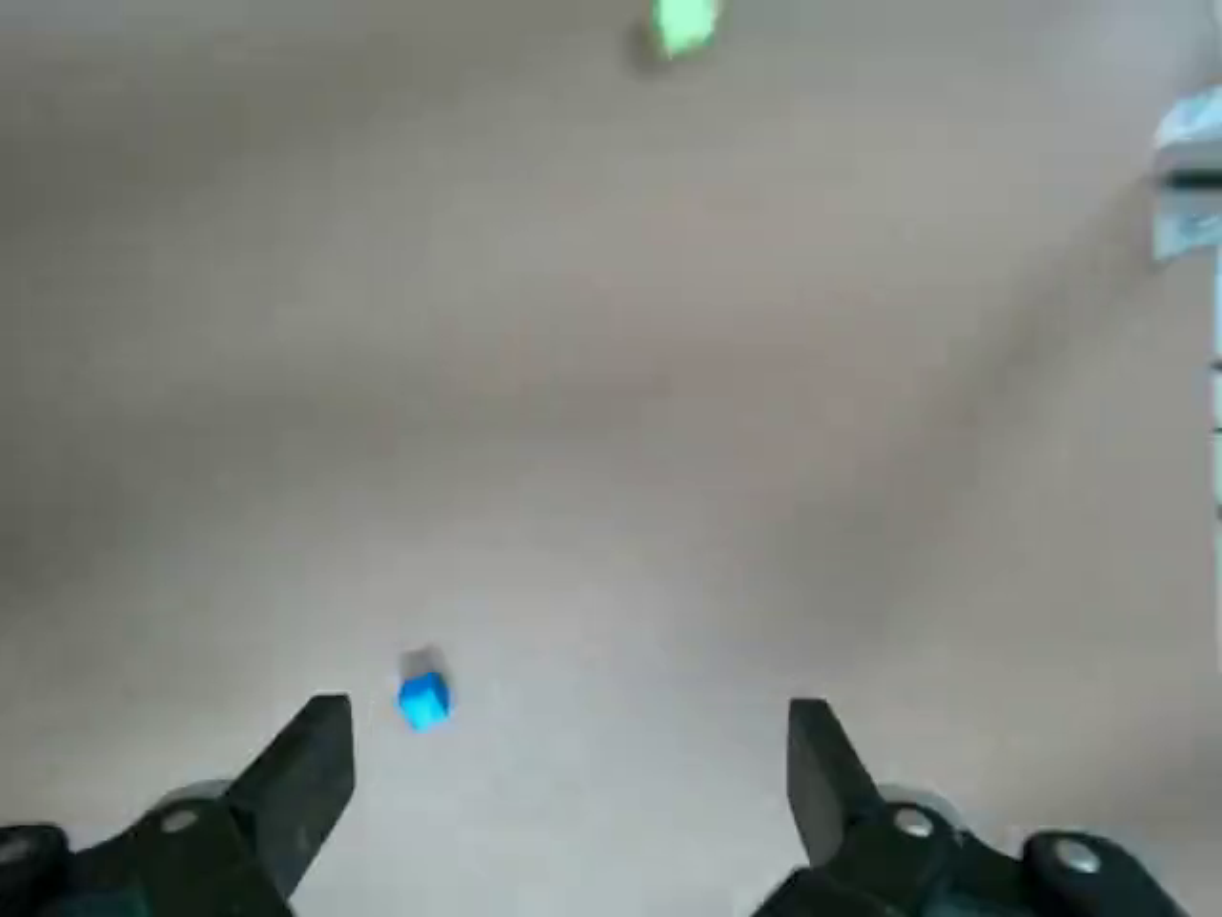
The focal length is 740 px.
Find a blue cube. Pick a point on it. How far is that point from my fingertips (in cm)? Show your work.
Where the fingertips would meet: pixel (575, 709), depth ≈ 15.6 cm
Blue cube: pixel (422, 700), depth ≈ 38.7 cm
Ahead = object depth - fingertip depth = 38.7 - 15.6 = 23.1 cm
Right of the fingertips ≈ -9.2 cm
Down from the fingertips ≈ 7.0 cm
Distance = sqrt(ahead^2 + right^2 + down^2) = sqrt(23.1^2 + (-9.2)^2 + 7.0^2) = 25.8 cm
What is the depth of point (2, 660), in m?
0.371
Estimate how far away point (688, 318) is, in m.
0.371
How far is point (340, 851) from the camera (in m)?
0.435
